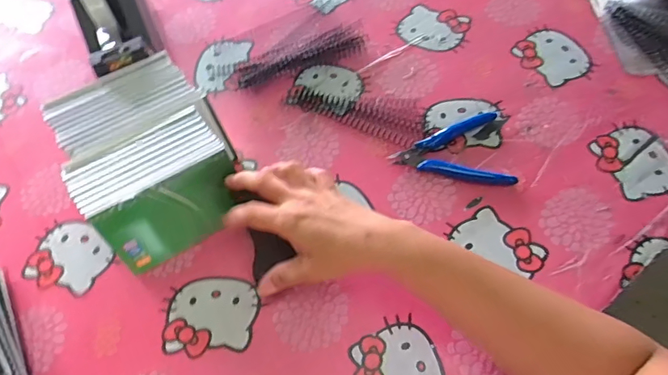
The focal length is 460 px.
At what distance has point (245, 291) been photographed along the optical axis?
42.7 centimetres

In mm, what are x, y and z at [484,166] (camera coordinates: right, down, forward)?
(155, -22, 474)

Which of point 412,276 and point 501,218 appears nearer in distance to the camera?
point 412,276

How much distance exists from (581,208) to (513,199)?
0.06 metres

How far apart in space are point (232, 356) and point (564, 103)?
1.394 ft

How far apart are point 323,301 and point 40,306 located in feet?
0.87

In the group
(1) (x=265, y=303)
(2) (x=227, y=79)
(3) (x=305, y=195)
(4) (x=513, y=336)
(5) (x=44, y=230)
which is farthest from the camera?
(2) (x=227, y=79)

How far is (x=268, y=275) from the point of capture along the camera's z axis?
0.39 m

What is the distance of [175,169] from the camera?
0.41 m

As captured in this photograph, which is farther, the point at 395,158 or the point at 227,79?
the point at 227,79

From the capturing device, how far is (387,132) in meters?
0.49

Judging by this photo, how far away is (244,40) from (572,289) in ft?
1.50

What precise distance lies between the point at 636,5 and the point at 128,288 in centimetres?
63.7

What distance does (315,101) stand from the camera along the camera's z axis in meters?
0.52

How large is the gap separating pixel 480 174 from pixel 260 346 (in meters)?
0.27

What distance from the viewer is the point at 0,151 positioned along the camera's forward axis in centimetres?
52.5

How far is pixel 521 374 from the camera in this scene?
342 millimetres

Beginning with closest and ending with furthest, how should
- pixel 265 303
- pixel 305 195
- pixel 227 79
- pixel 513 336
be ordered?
pixel 513 336 < pixel 305 195 < pixel 265 303 < pixel 227 79

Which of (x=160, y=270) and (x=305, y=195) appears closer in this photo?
(x=305, y=195)

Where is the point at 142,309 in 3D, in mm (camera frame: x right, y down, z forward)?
(-177, 113, 427)

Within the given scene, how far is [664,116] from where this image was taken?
48.0 centimetres

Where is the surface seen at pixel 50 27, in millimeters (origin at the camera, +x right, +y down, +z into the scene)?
(-377, -213, 613)

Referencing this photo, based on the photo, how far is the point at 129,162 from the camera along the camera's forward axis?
42.0cm
